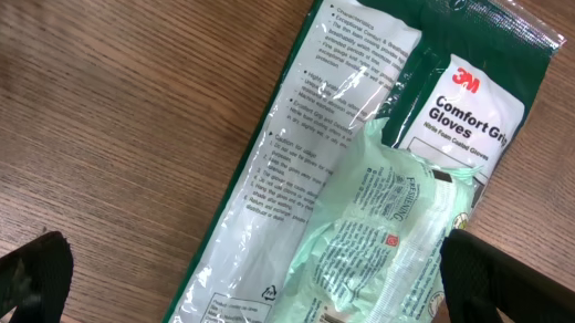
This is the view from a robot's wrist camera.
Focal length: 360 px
### Which way, and how far, should the hand shift sideways to be centered on the smaller pale packet seen at (394, 201)?
right: 5.8 centimeters

### How far in front of the tool tip does the smaller pale packet seen at (394, 201) sit along the gripper's pointing direction, ignoring sideways offset?
about 5.1 centimeters

